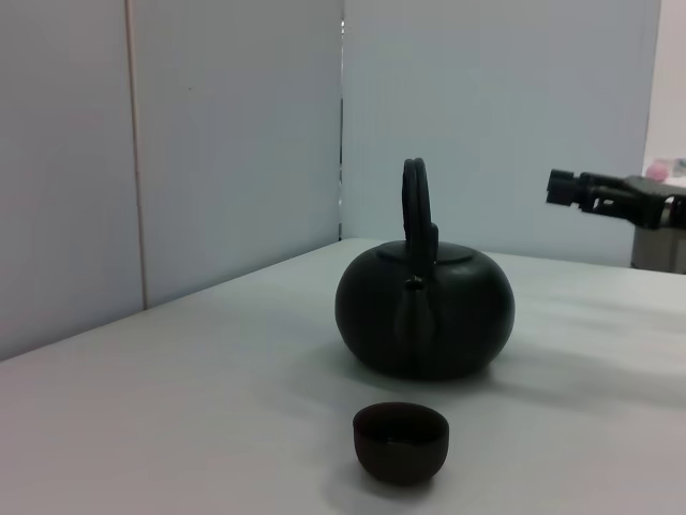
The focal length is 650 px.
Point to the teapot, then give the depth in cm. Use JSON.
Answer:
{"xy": [426, 323], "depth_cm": 42.4}

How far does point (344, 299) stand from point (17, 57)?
306 millimetres

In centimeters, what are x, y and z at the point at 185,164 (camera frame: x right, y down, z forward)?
(-15.2, -9.7, 66.4)

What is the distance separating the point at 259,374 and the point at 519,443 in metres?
0.191

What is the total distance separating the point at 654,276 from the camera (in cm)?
75.2

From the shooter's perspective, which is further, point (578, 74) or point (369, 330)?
point (578, 74)

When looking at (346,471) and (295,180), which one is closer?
(346,471)

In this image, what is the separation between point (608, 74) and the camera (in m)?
0.776

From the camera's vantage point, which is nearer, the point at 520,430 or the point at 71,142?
the point at 520,430

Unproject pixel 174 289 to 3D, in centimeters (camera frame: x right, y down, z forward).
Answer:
(-16.5, 3.0, 67.0)

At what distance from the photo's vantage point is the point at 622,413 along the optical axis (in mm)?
423

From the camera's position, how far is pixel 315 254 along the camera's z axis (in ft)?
2.846

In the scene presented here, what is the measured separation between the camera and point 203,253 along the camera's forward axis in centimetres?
70.2

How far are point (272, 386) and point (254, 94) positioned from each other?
1.317 feet

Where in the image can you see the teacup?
(400, 440)

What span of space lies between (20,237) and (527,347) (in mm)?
414

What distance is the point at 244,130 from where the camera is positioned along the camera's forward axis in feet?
2.427

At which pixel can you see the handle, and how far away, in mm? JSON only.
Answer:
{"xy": [418, 203], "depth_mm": 443}

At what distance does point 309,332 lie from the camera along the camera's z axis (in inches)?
22.55

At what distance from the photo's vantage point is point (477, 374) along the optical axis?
48.3 centimetres
